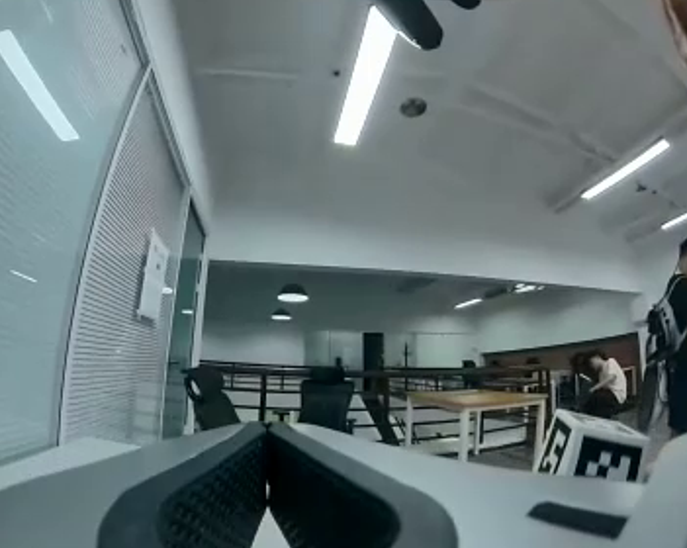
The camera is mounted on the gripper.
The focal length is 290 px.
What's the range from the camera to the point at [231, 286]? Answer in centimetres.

Estimated at 453.4 cm.

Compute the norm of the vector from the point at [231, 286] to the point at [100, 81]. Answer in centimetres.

Roughly 407.8 cm in a straight line.

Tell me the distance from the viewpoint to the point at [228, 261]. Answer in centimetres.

That's 292.8 cm.

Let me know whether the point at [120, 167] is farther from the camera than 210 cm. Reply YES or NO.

NO

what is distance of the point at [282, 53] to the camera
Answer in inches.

Maybe 88.5 in.

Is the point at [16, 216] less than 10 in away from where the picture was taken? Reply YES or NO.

NO

